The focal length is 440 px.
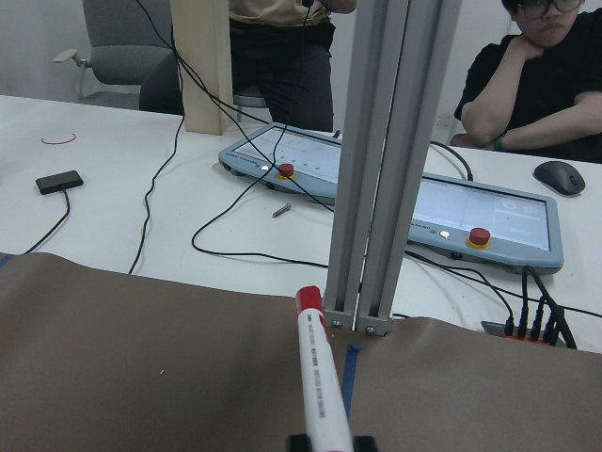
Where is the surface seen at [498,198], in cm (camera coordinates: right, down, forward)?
(36.0, -5.4, 79.8)

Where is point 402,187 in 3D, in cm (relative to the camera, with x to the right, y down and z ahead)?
(7.8, -3.1, 33.7)

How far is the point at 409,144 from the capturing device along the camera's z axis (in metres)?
0.317

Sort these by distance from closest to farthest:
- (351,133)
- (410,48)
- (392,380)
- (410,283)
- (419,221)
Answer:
(410,48), (351,133), (392,380), (410,283), (419,221)

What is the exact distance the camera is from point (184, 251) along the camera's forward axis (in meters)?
0.690

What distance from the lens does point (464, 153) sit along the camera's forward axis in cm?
102.2

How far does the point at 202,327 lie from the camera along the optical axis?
0.429 m

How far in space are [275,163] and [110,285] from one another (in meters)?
0.474

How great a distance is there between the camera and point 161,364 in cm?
39.2

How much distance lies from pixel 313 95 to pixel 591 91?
0.752 m

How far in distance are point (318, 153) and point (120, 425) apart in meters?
0.678

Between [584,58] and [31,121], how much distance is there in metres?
1.452

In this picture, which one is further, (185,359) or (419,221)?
(419,221)

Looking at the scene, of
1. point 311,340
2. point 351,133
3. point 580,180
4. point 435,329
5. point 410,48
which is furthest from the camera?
point 580,180

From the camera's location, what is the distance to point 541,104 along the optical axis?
1252mm

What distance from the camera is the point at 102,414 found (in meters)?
0.352

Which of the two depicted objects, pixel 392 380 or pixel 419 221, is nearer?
pixel 392 380

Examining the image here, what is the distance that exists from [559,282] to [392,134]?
0.505 metres

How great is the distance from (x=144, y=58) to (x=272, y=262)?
176.0cm

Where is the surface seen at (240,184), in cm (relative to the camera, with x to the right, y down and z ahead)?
(-12.0, -8.7, 86.5)

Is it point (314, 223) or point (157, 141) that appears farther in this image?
point (157, 141)

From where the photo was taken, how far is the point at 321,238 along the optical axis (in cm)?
73.1

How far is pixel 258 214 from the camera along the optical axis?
0.783 meters
